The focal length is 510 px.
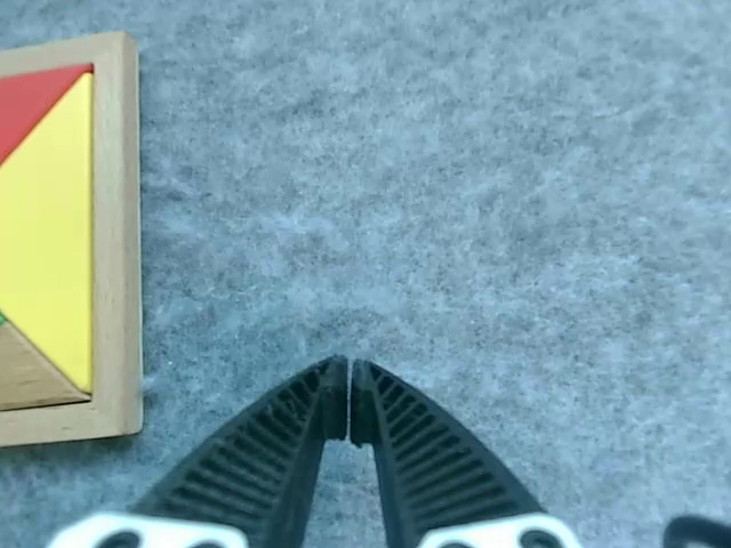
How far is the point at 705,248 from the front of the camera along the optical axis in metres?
0.136

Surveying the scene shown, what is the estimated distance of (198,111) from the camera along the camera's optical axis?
0.157 m

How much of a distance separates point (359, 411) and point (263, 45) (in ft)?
0.378

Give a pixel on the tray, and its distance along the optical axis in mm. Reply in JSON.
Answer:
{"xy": [115, 230], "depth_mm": 142}

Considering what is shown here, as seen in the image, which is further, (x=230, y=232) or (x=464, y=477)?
(x=230, y=232)

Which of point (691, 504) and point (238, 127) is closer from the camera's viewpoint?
point (691, 504)

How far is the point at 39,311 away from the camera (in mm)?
139

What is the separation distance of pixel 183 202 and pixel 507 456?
114mm

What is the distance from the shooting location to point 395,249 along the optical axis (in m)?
0.143

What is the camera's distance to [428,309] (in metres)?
0.140

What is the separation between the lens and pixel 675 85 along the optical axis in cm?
14.4

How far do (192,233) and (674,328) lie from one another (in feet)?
0.439

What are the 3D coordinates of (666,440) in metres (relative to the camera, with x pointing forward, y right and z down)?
(0.129, 0.072, 0.041)

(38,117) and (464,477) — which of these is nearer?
(464,477)

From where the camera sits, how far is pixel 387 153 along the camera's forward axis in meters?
0.149

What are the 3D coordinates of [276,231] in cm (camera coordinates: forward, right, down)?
(14.7, -2.9, -1.2)

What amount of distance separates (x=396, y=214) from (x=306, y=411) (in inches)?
2.46

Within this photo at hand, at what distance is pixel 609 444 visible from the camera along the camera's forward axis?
5.12 inches
